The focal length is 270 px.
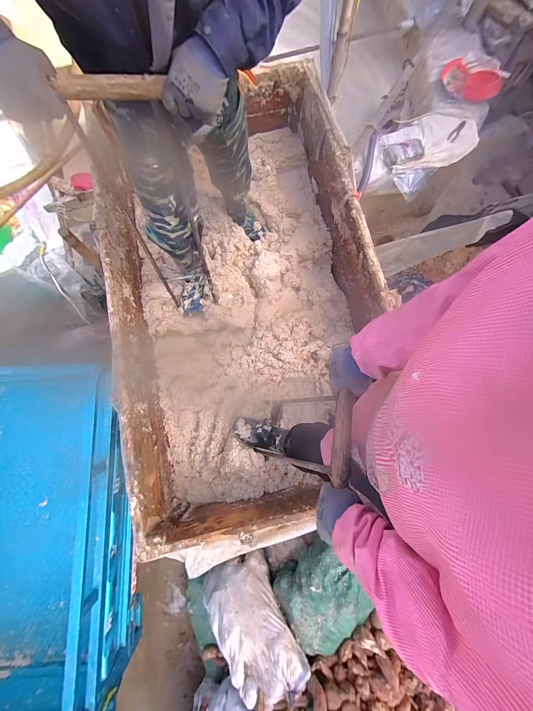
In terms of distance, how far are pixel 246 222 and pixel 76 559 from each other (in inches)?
68.57

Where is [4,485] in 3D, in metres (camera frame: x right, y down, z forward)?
(-1.577, 0.786, 1.649)

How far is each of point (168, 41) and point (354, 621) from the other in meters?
2.29

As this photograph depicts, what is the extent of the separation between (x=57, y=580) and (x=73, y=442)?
0.75m

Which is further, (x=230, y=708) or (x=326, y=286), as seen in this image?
(x=230, y=708)

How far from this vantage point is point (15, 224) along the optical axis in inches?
65.57

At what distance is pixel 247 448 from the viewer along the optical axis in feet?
3.67

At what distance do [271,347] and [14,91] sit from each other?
976 millimetres

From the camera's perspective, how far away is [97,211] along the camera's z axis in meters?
1.07

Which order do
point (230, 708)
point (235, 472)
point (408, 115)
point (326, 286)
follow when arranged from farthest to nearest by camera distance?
point (408, 115) > point (230, 708) > point (326, 286) > point (235, 472)

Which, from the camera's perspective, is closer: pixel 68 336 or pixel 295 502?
pixel 295 502

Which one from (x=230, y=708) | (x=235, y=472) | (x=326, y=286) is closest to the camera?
(x=235, y=472)

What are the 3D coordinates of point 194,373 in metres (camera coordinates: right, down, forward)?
(-0.326, 0.079, 1.240)

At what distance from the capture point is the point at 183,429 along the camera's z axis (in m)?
1.20

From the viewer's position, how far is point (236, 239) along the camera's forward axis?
1.35 meters

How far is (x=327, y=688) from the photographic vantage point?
1.42 m

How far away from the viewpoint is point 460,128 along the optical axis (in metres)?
1.99

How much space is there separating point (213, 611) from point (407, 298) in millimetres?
2656

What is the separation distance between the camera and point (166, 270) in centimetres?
125.4

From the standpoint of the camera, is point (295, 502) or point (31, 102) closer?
point (31, 102)

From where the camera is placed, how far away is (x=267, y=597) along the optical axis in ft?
5.22

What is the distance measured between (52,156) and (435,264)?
2.94 m

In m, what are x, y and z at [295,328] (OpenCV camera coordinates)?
(0.133, -0.126, 1.264)
